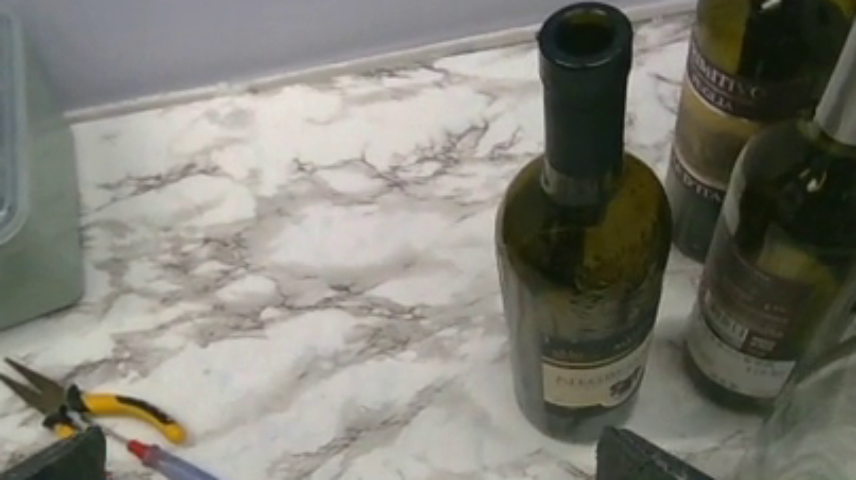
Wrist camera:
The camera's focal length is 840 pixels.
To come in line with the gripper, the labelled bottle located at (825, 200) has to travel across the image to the left.
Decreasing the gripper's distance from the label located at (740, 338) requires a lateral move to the right.
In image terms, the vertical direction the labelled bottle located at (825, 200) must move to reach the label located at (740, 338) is down.
